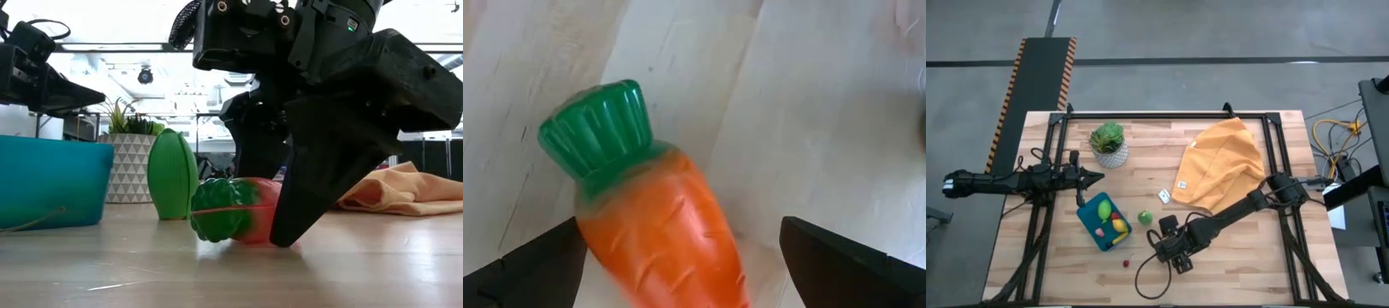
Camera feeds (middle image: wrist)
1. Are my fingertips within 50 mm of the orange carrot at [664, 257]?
Yes
